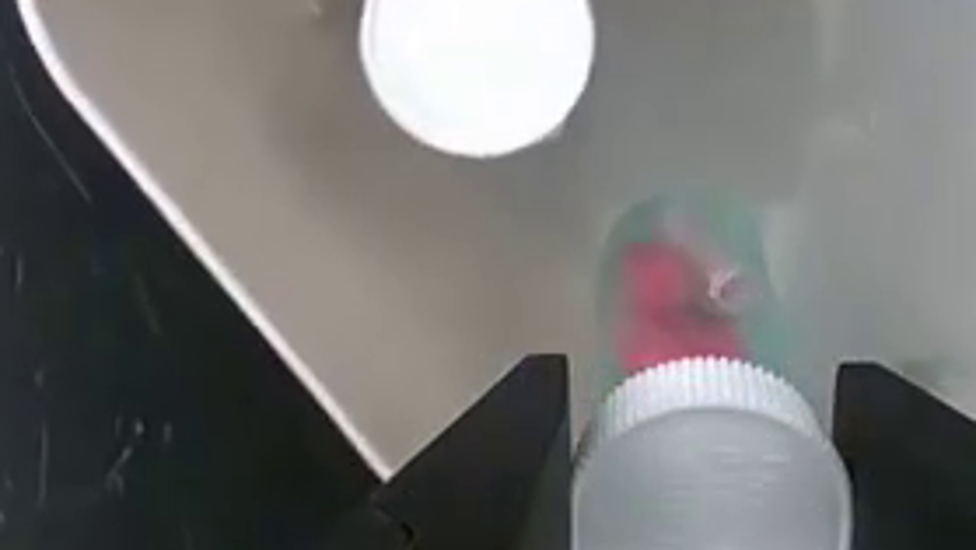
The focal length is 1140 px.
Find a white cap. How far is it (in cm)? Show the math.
Location: (474, 8)
Endpoints: (362, 38), (592, 38)
Span in pixels = 592 - 362 = 230 px
Actual span ≈ 2.7 cm
Depth = focal length × actual span / span in pixels = 1140 × 2.7 / 230 = 13.4 cm
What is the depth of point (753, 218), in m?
0.198
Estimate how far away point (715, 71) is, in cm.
19.1
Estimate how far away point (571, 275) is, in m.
0.199
